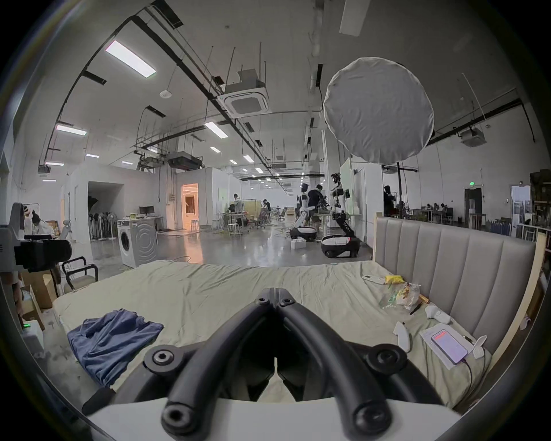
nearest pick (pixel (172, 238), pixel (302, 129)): pixel (172, 238)
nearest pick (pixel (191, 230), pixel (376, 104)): pixel (376, 104)
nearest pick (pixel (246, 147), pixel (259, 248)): pixel (259, 248)
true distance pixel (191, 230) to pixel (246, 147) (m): 4.80
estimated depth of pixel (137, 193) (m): 5.58
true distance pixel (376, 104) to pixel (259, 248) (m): 3.61
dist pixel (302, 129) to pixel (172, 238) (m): 7.54
